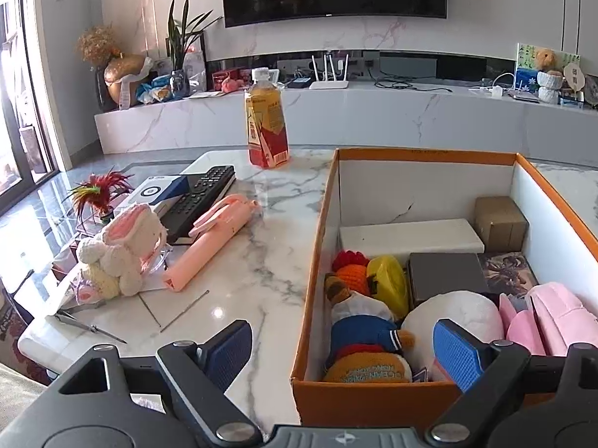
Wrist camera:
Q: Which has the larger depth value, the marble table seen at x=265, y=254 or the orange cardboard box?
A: marble table
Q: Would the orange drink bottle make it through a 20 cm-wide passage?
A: yes
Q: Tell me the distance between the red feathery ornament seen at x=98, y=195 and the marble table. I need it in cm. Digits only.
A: 45.3
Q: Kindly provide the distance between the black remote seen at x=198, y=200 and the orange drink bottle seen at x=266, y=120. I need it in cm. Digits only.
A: 20.0
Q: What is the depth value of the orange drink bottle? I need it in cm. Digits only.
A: 60.3
